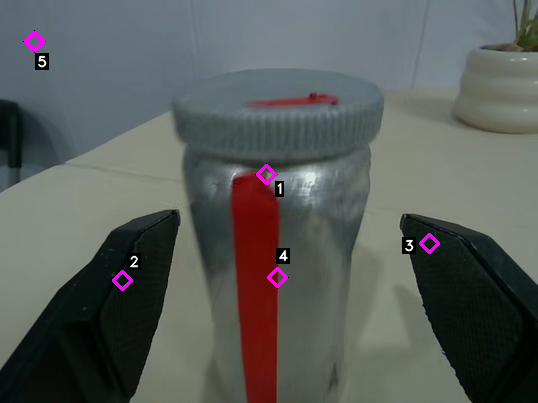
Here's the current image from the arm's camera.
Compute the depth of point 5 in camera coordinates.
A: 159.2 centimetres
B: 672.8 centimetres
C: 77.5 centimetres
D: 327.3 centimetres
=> C
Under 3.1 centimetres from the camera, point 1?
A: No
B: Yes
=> A
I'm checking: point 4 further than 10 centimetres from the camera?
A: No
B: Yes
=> A
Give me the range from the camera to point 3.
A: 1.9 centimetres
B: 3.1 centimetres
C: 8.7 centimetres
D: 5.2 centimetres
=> C
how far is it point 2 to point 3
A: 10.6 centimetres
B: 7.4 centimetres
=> B
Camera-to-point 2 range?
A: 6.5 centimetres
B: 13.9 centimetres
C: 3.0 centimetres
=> A
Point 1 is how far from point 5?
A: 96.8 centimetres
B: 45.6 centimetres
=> A
